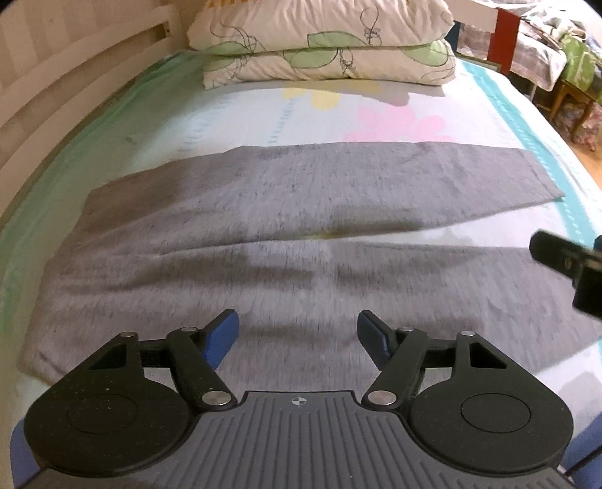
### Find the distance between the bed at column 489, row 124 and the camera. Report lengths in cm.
44.9

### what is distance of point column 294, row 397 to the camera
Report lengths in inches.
2.4

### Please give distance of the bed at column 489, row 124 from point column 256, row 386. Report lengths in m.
0.651

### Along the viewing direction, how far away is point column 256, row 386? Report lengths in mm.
227

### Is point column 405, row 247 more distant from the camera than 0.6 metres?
no

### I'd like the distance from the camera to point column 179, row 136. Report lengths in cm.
48.3

